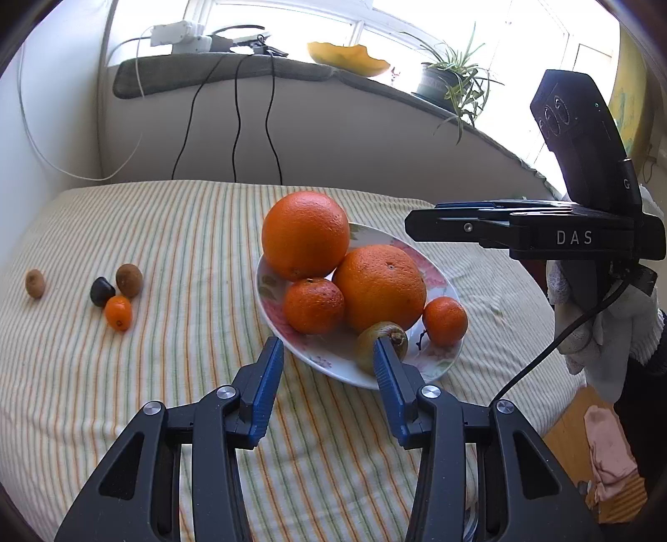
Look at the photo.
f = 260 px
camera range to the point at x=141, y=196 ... 9.9 in.
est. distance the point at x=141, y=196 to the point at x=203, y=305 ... 7.9 in.
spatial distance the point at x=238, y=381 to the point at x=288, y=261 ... 3.7 in.
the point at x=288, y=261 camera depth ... 6.5 in.
